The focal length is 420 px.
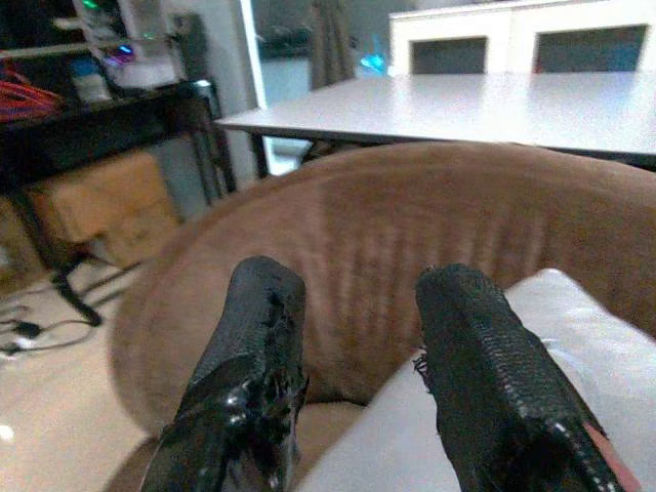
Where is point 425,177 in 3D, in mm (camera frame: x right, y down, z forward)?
(129, -89, 562)

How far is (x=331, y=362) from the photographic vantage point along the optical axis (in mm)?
618

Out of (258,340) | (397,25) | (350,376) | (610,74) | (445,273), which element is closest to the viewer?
(258,340)

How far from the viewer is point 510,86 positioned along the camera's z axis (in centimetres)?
95.3

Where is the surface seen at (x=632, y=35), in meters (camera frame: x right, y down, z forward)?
(0.687, -0.474, 0.947)

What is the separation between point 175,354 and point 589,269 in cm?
50.7

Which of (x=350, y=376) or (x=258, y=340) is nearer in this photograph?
(x=258, y=340)

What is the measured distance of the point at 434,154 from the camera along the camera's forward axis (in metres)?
0.580

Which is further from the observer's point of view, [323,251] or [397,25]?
[397,25]

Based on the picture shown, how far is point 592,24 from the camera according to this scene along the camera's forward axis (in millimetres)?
974

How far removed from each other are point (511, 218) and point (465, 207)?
5.7cm

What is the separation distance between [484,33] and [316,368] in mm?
1000

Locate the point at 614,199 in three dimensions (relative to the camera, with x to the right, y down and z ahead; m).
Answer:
(0.308, -0.048, 0.450)

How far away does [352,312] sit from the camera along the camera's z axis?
23.14 inches

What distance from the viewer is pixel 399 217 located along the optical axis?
562 millimetres

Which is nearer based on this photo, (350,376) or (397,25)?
(350,376)

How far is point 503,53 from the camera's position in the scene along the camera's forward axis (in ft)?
3.662

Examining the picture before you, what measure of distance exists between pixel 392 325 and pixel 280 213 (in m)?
0.222

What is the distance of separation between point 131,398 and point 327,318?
28.3 centimetres

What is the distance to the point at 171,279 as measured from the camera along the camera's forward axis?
557 millimetres

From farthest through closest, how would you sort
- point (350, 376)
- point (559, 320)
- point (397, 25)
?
1. point (397, 25)
2. point (350, 376)
3. point (559, 320)

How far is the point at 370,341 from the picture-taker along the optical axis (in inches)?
23.03

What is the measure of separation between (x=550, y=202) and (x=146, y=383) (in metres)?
0.553
